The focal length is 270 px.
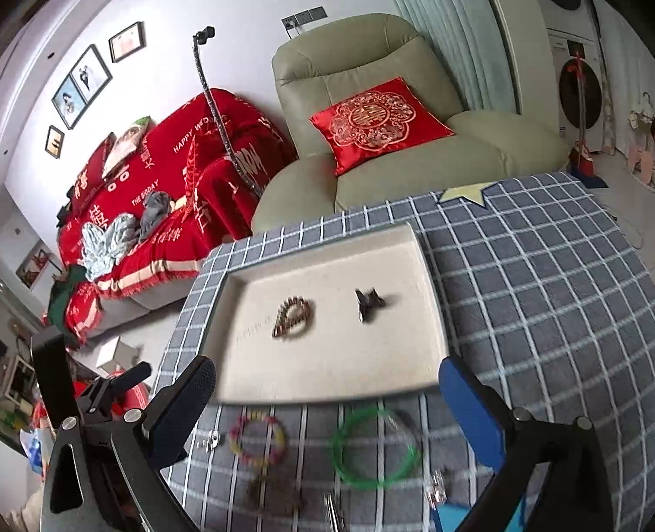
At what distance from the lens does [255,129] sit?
4.118 ft

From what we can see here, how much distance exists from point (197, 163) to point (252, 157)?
26.9 cm

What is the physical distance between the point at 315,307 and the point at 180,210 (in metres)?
1.223

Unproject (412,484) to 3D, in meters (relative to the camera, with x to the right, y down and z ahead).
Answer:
(0.070, 0.177, 0.154)

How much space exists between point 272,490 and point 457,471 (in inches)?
6.79

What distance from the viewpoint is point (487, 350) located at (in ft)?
0.689

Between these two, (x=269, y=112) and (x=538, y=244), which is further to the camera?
(x=269, y=112)

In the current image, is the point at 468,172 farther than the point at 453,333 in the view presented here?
Yes

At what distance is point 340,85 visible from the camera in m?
0.947

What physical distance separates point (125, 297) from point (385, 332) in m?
1.558

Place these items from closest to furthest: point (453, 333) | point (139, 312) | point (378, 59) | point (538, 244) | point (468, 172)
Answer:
point (453, 333) → point (538, 244) → point (468, 172) → point (378, 59) → point (139, 312)

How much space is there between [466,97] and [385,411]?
4.208 feet

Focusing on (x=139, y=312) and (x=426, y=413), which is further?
(x=139, y=312)

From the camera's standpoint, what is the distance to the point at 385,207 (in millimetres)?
425

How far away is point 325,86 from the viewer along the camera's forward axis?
961 mm

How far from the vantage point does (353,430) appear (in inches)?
8.20

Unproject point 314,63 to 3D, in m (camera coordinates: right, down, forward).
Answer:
(-0.055, -0.899, 0.923)

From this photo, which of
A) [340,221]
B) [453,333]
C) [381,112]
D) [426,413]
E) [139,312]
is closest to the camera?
[426,413]

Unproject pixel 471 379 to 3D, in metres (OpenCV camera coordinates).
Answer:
(0.054, 0.041, 0.082)

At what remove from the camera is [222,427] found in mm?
254

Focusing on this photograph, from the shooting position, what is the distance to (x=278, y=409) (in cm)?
25.0

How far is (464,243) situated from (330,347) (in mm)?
212

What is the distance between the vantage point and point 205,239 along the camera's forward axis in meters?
0.926
